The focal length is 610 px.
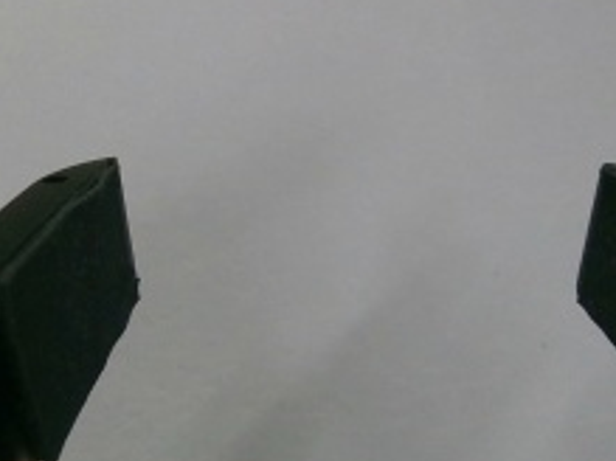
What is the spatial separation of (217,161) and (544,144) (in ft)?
0.339

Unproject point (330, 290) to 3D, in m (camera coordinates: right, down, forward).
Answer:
(0.006, 0.017, 0.167)

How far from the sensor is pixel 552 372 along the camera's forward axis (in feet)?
0.499

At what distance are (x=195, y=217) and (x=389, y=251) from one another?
0.058 meters

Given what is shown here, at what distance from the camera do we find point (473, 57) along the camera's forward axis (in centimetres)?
21.6

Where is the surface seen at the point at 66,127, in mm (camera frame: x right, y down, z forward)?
(-79, -34, 204)

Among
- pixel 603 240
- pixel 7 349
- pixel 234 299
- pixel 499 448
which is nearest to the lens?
pixel 7 349

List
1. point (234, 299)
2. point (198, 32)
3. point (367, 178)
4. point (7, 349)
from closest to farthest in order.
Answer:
point (7, 349)
point (234, 299)
point (367, 178)
point (198, 32)

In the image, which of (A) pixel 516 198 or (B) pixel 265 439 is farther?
(A) pixel 516 198

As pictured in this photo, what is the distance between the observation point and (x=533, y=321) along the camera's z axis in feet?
0.525

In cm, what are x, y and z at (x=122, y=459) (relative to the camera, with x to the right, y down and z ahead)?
(-4.4, 5.5, 14.4)

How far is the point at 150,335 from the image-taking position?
16.2 centimetres

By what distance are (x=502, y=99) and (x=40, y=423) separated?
175mm

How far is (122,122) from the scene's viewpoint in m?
0.204

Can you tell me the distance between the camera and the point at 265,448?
145 millimetres

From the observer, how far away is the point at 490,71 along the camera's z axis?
211 millimetres

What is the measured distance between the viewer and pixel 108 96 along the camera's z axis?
0.211m

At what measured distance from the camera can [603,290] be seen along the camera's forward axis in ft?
0.322

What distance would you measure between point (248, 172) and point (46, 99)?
78 millimetres

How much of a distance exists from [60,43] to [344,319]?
0.493 ft

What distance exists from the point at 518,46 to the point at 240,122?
0.103 meters

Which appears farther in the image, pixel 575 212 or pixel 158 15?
pixel 158 15

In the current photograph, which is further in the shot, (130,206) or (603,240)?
(130,206)
